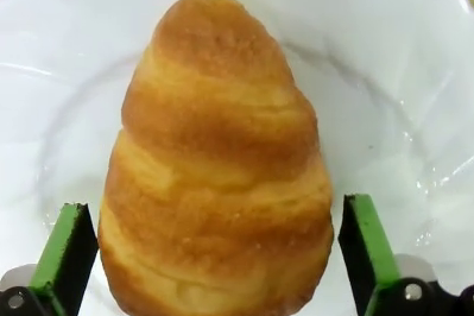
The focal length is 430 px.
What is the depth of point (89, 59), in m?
0.118
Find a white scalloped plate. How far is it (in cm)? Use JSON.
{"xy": [421, 99], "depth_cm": 11.1}
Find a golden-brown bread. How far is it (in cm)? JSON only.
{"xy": [213, 183], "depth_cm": 9.6}
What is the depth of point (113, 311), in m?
0.170
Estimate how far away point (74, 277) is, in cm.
11.7
